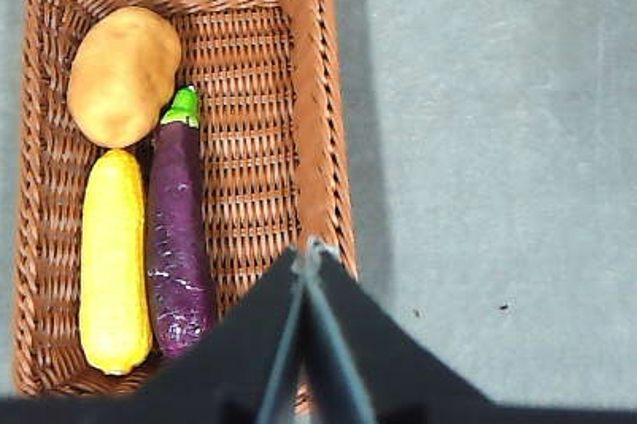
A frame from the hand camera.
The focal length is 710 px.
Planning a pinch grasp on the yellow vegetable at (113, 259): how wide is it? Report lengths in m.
Roughly 0.035 m.

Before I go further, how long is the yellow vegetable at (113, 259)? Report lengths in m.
Roughly 0.130 m.

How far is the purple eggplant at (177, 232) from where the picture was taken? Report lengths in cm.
Roughly 42.1 cm.

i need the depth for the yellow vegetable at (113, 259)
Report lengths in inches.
Roughly 16.5 in.

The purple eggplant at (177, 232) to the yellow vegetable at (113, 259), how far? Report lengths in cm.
Roughly 4.0 cm.

